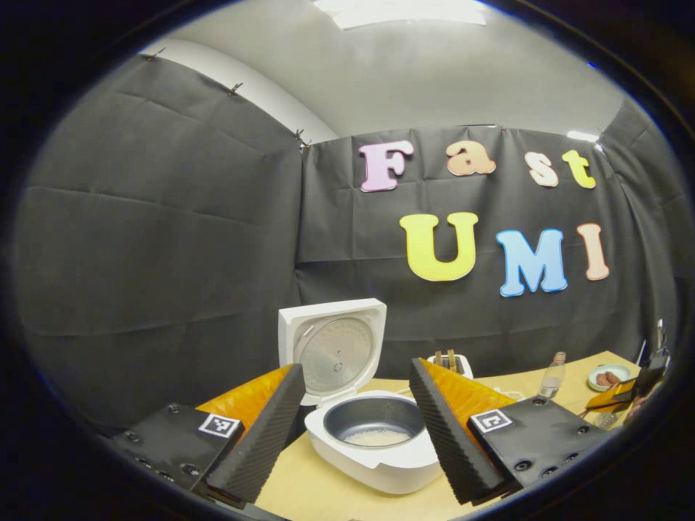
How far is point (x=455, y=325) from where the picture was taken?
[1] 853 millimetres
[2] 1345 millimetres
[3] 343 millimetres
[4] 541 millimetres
1
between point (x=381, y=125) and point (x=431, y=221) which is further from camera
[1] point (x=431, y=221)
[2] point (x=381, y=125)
2
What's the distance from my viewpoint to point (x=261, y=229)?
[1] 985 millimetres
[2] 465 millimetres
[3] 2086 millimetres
1
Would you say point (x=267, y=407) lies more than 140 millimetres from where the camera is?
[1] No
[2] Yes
1
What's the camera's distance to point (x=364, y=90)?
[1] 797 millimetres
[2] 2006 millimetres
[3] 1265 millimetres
2
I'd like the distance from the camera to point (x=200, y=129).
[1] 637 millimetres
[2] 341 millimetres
1
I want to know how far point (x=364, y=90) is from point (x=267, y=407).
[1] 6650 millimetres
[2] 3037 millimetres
2
